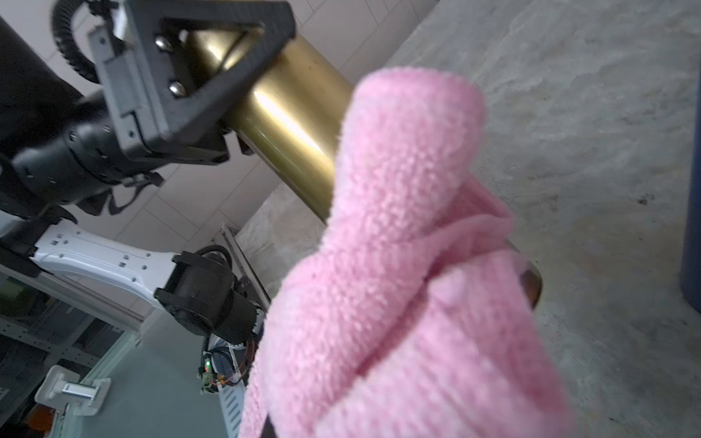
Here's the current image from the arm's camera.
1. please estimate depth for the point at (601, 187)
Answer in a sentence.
I'd estimate 34.4 centimetres.
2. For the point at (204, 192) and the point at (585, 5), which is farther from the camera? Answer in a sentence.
The point at (204, 192), it's more distant.
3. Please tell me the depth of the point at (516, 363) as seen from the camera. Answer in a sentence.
It's about 5.9 centimetres away.
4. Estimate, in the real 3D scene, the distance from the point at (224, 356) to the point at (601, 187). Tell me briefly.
Best guess: 50.7 centimetres.
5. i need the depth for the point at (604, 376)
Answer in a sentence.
The depth is 26.6 centimetres.
